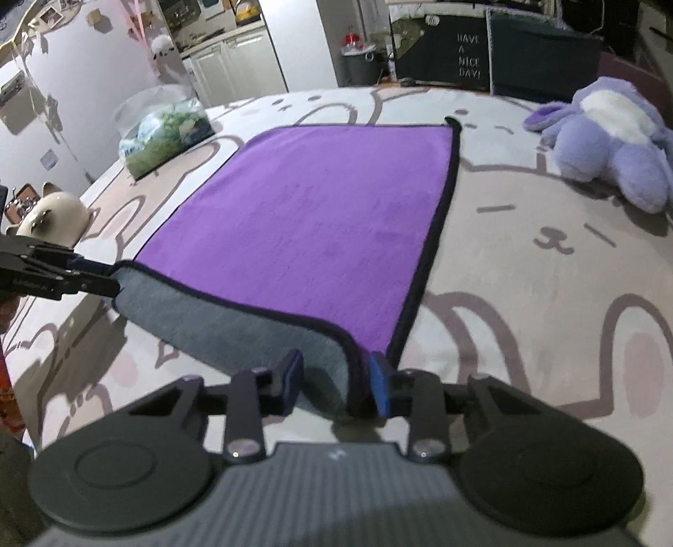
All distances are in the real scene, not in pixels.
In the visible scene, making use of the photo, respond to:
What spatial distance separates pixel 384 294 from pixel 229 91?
2812mm

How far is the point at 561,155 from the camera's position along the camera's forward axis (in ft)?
0.72

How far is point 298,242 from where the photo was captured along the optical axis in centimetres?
25.2

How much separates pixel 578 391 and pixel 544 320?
0.05 metres

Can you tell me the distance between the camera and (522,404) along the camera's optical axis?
0.233 ft

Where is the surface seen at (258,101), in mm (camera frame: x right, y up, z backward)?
(-163, 382, -555)

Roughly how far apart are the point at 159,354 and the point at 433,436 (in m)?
0.23

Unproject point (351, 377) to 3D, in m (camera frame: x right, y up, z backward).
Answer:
(0.007, -0.047, -0.155)

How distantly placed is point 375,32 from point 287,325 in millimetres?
2472

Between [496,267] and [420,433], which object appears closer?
[420,433]

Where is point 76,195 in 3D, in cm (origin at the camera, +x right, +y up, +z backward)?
(-86.8, 30.1, -74.1)

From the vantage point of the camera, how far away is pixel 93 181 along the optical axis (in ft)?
2.58

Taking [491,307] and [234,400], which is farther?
[491,307]

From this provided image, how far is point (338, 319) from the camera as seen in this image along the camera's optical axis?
0.20m

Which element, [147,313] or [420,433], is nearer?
[420,433]

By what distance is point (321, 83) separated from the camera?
1.89m

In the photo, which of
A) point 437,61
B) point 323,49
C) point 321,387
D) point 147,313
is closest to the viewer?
point 321,387

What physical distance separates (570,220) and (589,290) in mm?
74

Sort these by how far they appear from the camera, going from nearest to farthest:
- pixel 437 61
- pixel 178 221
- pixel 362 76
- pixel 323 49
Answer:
pixel 178 221
pixel 437 61
pixel 323 49
pixel 362 76

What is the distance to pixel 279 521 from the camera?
38 mm

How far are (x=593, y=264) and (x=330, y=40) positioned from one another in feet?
7.08

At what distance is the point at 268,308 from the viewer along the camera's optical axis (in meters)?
0.22

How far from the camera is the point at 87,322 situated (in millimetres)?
263
